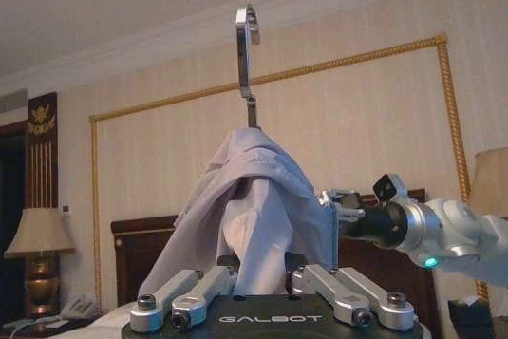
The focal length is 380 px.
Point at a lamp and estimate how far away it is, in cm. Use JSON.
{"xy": [40, 238], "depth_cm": 245.9}
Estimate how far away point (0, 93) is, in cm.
325.9
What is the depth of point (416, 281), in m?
1.84
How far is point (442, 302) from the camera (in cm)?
181.7
